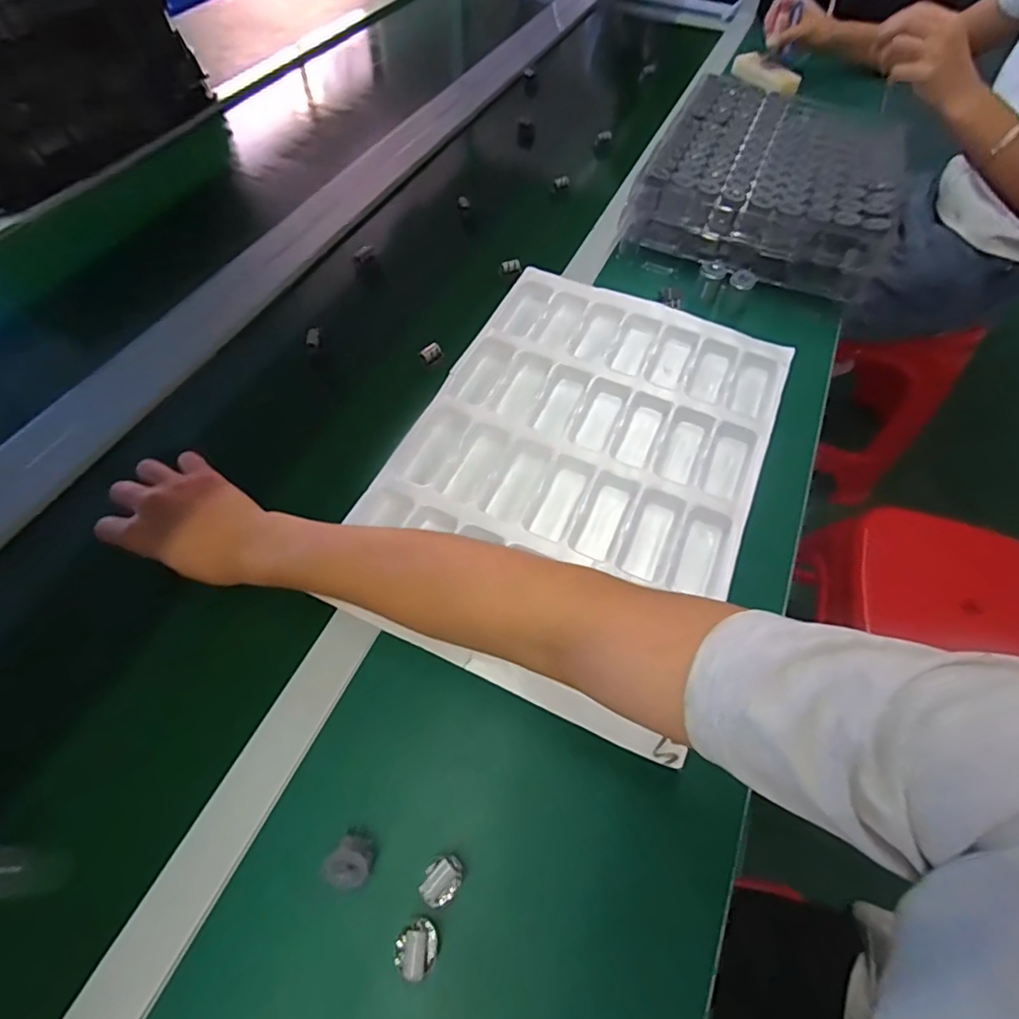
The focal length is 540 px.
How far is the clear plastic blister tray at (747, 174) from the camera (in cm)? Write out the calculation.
Endpoints: (643, 166), (898, 236)
True span ≈ 35.2 cm
Span in pixels = sqrt((898 - 643)^2 + (236 - 166)^2) = 264 px
Depth = focal length * true span / span in pixels = 540 * 35.2 / 264 = 72.0 cm
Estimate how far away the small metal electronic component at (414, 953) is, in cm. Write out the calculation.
Endpoints: (429, 918), (403, 979)
True span ≈ 4.1 cm
Span in pixels = sqrt((429 - 403)^2 + (979 - 918)^2) = 66 px
Depth = focal length * true span / span in pixels = 540 * 4.1 / 66 = 33.5 cm
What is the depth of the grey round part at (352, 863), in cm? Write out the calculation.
Endpoints: (370, 834), (331, 885)
True span ≈ 4.2 cm
Span in pixels = sqrt((370 - 331)^2 + (885 - 834)^2) = 64 px
Depth = focal length * true span / span in pixels = 540 * 4.2 / 64 = 35.4 cm
